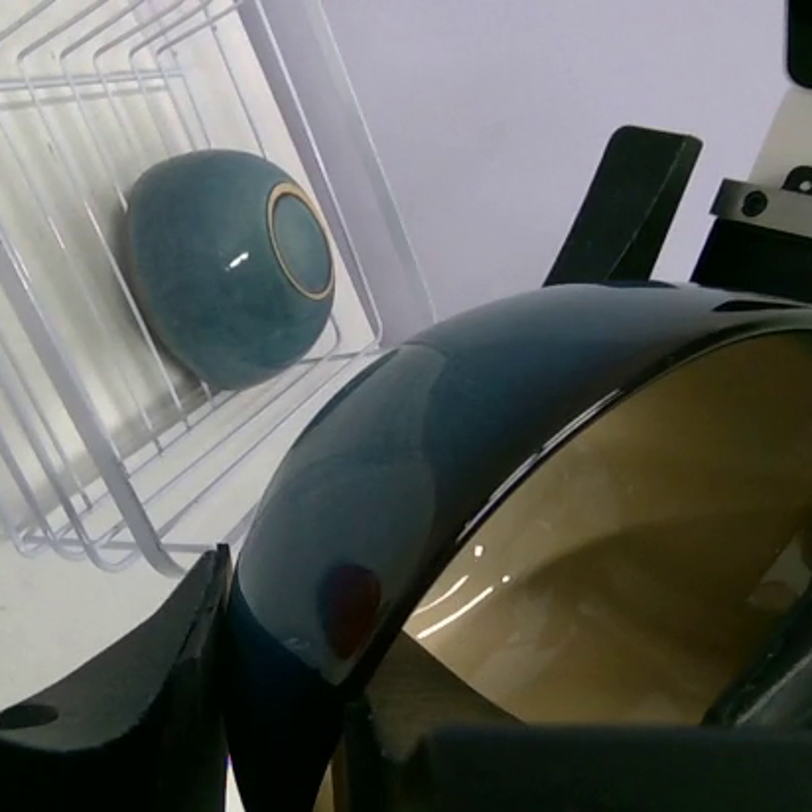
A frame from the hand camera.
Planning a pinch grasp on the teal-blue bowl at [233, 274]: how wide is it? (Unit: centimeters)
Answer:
About 11.7 centimeters.
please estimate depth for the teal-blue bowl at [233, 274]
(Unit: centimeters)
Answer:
About 40.4 centimeters.
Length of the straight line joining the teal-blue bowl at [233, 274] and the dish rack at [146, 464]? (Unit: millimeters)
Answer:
About 112 millimeters.
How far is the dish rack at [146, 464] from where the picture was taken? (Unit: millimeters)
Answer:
About 421 millimeters.
